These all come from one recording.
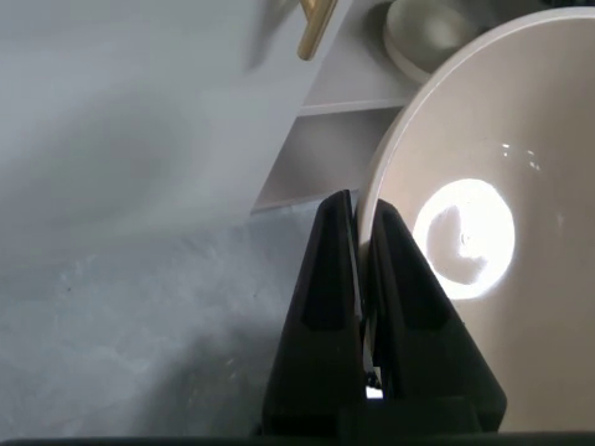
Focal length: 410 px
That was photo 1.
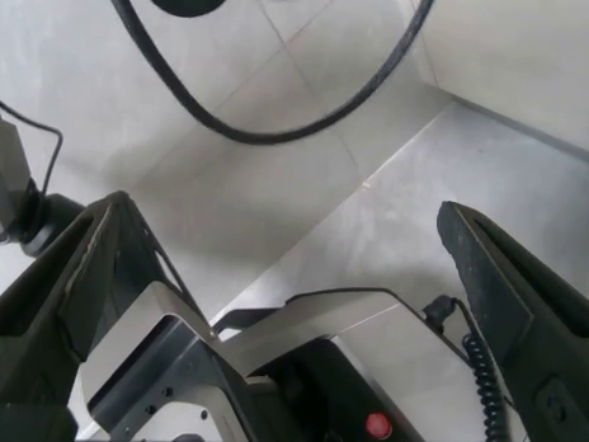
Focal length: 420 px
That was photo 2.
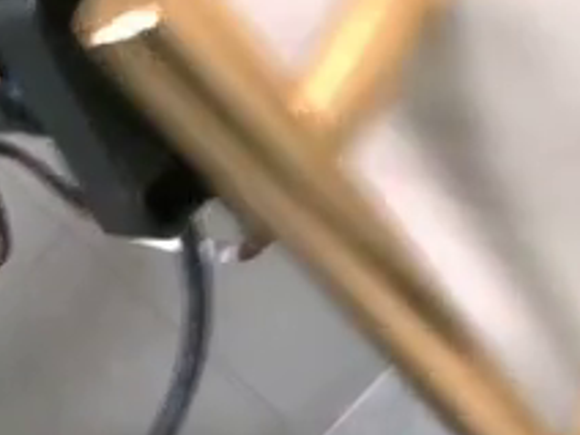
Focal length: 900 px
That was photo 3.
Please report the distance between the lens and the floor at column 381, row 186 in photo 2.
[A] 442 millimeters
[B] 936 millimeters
B
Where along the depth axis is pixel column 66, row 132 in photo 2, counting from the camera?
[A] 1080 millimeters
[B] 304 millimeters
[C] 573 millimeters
C
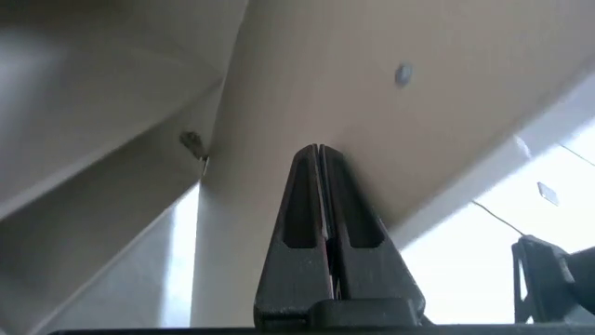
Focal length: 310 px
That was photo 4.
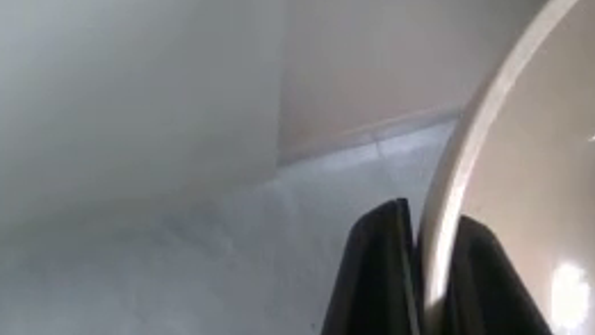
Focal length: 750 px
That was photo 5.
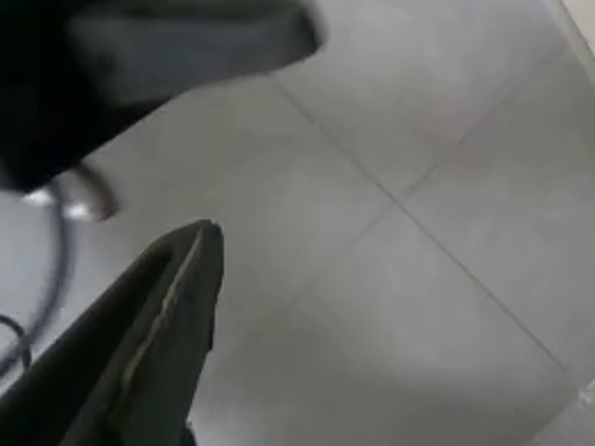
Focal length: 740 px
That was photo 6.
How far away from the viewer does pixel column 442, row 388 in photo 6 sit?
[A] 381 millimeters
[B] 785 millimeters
B
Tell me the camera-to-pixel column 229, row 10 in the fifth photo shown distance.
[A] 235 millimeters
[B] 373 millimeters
B
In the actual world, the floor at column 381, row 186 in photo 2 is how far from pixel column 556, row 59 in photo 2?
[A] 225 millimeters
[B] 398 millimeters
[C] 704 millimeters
B
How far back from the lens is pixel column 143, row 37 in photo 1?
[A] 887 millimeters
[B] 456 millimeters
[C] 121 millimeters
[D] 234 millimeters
D
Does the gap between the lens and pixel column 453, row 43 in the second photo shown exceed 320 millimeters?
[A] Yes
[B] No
A
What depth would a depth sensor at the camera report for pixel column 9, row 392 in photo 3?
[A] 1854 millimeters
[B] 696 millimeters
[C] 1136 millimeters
B
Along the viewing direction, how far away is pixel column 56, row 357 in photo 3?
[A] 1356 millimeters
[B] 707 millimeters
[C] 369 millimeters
B
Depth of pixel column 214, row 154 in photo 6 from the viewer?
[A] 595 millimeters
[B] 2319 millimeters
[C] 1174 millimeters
A
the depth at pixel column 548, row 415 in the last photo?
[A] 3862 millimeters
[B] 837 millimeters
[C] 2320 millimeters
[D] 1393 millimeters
B
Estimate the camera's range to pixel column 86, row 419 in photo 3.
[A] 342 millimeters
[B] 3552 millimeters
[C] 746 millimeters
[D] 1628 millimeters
C
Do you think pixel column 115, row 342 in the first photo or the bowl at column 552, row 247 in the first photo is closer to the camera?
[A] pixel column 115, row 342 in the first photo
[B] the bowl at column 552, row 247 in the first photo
B
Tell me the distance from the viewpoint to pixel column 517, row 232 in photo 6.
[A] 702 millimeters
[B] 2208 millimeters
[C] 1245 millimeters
A
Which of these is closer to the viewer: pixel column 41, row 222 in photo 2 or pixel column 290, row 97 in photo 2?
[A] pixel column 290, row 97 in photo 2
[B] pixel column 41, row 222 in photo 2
B
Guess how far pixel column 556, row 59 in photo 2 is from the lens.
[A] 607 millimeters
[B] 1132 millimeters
A
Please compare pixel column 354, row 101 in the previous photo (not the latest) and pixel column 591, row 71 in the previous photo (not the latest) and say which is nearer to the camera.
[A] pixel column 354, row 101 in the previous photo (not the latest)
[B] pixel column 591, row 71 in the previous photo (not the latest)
B
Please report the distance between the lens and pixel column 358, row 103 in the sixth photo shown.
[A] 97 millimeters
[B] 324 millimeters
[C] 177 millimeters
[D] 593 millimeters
D
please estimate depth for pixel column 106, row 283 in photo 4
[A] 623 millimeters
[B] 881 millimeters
A
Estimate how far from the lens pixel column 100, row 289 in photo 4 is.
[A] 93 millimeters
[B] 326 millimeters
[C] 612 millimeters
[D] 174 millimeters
C
